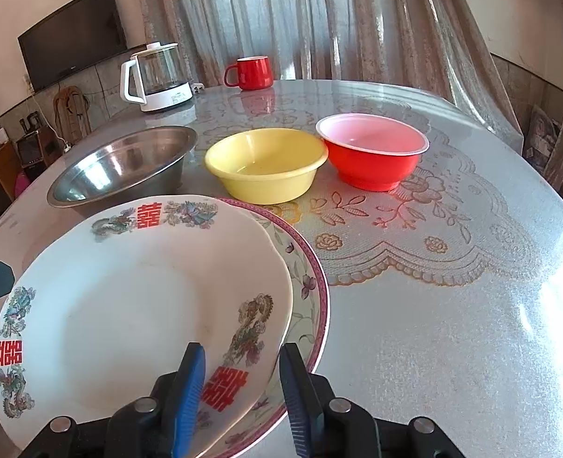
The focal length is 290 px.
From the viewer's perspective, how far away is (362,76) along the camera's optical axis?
1587 millimetres

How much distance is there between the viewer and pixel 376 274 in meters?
0.197

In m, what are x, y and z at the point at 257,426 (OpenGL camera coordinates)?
(-0.007, -0.069, -0.084)

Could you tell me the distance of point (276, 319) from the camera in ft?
0.406

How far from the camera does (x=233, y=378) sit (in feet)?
0.377

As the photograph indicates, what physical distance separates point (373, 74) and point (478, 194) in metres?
1.594

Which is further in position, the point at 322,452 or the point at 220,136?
the point at 220,136

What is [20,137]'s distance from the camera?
177.3 cm

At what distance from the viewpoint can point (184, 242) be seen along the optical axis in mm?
184

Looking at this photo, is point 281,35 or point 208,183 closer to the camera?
point 208,183

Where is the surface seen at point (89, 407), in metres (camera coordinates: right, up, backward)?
(-0.103, -0.095, -0.107)

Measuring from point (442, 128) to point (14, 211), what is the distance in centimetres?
78.2

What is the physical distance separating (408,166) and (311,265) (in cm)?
16.7

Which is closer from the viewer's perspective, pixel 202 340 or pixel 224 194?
pixel 202 340

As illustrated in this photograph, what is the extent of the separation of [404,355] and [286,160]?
22.1 cm

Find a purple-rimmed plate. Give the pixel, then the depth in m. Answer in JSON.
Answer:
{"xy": [305, 294], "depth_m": 0.135}

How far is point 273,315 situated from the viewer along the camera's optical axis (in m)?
0.126

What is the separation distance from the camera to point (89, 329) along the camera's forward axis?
14.8cm
